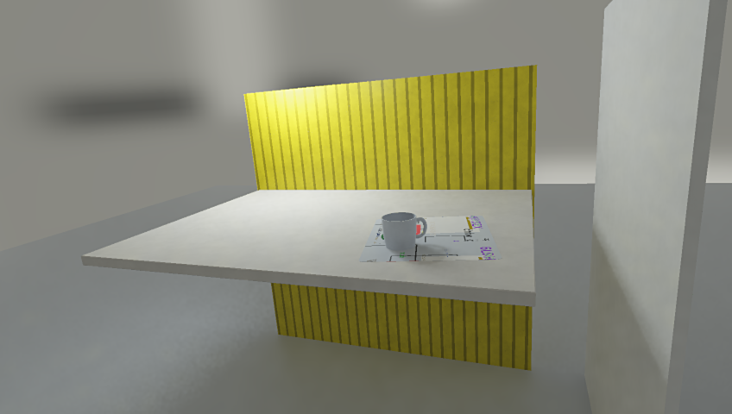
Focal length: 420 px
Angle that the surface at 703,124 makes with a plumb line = 0°
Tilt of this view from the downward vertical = 76°
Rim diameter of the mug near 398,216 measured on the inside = 0.083m
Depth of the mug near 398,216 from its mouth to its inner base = 0.070m
